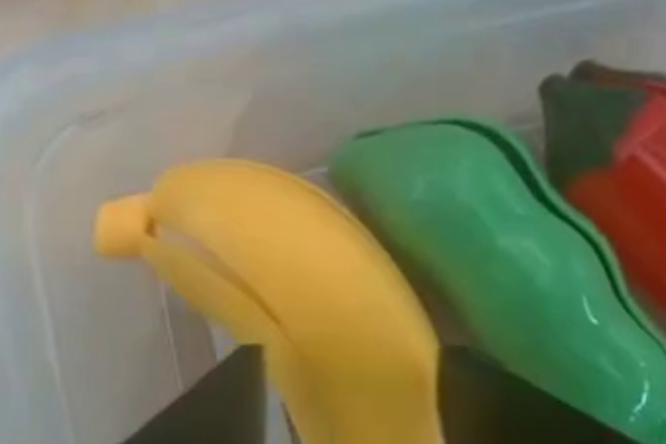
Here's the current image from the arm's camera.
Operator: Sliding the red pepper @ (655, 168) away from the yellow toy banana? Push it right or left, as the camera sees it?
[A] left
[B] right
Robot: B
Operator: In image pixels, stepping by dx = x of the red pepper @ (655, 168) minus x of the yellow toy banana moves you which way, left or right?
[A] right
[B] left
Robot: A
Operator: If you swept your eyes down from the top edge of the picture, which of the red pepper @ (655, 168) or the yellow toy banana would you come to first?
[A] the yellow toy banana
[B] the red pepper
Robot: B
